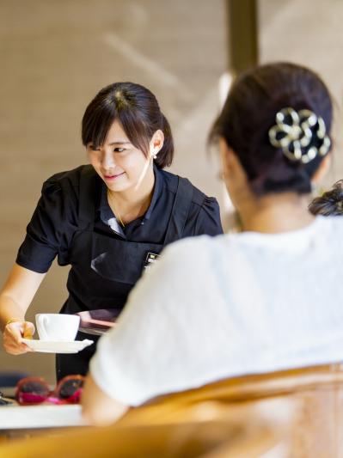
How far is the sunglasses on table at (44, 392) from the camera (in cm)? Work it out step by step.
Edge pixels: (15, 392), (82, 389)
Actual size ≈ 11.4 cm
Size in the image = √((82 - 15)² + (392 - 389)²) = 67 px
Focal length ≈ 2080 px
Depth = focal length · actual size / size in the image = 2080 · 11.4 / 67 = 353.9 cm
